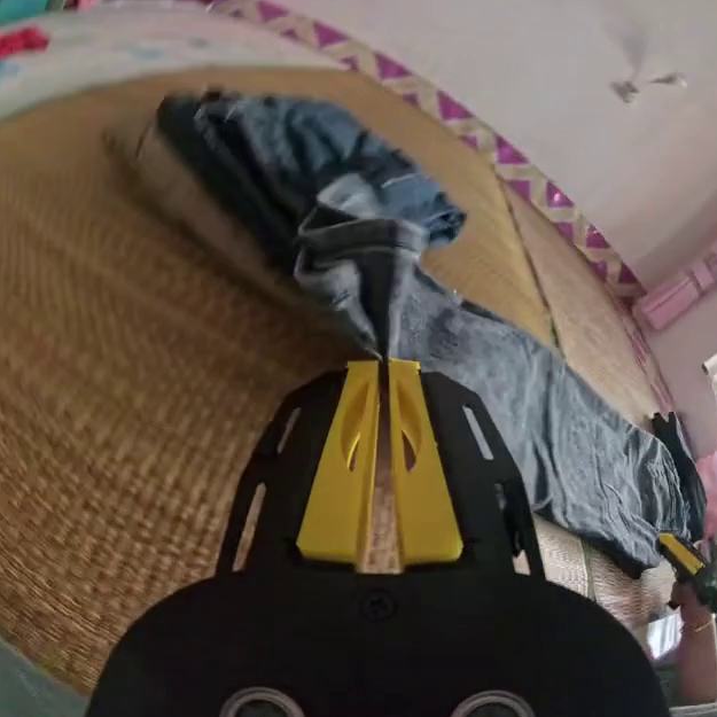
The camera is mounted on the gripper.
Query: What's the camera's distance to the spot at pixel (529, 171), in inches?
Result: 85.7 in.
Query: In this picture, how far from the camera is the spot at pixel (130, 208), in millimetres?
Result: 365 mm.
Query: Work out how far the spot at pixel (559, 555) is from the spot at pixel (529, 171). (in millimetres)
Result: 2790 mm.
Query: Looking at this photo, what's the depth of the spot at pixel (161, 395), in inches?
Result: 11.2 in.
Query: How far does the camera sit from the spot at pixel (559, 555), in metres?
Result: 0.412 m.
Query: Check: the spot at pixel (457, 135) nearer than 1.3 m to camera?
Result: No.
